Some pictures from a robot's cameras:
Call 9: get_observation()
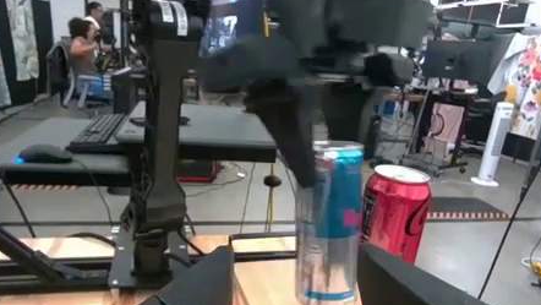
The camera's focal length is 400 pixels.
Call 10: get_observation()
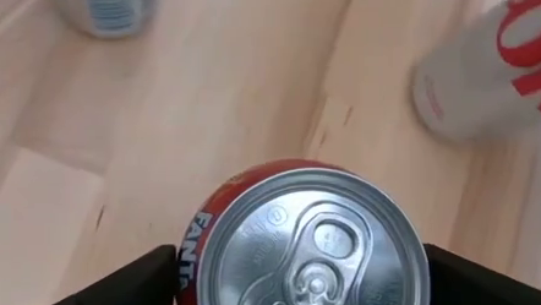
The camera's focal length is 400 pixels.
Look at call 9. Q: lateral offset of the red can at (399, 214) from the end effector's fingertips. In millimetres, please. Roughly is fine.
right: 121
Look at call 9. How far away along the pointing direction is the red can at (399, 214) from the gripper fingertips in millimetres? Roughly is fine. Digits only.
254
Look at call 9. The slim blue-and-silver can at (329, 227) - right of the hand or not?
yep
